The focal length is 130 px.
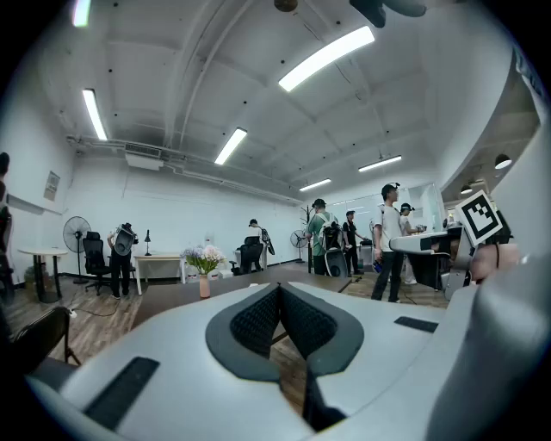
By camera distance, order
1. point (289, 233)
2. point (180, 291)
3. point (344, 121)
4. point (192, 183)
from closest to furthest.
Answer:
point (180, 291) < point (344, 121) < point (192, 183) < point (289, 233)

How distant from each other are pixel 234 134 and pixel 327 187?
13.857ft

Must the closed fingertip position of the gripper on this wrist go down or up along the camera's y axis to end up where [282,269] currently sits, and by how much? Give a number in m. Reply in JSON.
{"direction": "down", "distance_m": 0.467}

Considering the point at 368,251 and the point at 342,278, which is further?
the point at 368,251

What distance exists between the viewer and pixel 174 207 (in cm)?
278.1

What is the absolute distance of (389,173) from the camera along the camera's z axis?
336.2cm

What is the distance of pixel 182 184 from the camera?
9.779 ft

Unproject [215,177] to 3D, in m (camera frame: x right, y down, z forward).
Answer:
(-1.581, -1.057, 3.114)

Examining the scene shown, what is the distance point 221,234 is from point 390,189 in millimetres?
3832

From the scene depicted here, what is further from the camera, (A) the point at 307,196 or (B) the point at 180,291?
(A) the point at 307,196

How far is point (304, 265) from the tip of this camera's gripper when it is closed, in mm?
4760

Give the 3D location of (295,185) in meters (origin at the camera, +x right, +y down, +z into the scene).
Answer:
(0.844, -1.469, 5.654)

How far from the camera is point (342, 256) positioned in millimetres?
1614

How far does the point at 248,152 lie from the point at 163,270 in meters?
3.875

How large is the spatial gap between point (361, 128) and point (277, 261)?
4951mm

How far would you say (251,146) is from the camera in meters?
3.361

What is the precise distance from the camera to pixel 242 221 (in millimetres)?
4054

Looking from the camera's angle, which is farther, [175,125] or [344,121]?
[344,121]

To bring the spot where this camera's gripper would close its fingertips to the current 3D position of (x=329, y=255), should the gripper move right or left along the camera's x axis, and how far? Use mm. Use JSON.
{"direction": "right", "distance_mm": 698}

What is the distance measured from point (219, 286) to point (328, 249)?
53.96 inches

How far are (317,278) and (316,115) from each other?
3.173 m

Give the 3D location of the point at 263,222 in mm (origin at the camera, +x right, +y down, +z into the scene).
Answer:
(-460, 146, 4632)

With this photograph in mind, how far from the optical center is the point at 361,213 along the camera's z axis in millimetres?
4036

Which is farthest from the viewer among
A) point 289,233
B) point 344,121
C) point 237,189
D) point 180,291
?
point 289,233

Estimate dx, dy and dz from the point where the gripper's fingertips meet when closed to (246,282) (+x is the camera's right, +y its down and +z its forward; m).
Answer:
(-0.234, 0.424, 0.798)

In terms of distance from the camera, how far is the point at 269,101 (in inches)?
78.55

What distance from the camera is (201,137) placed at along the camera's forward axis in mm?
2576
